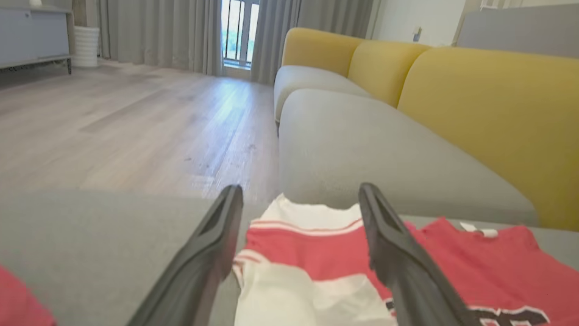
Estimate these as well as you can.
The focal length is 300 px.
Of the point at (409, 84) and the point at (147, 28), the one sitting further away is the point at (147, 28).
The camera is separated from the point at (223, 79) by three hundred thirty-five centimetres.
The photo places the point at (347, 315) at a depth of twenty-four centimetres.
distance from the point at (409, 84) to the point at (147, 28) is roughly three hundred three centimetres
The camera is separated from the point at (578, 284) by thirty-two centimetres.
Of the point at (228, 27) and the point at (450, 79), the more remote from the camera is the point at (228, 27).
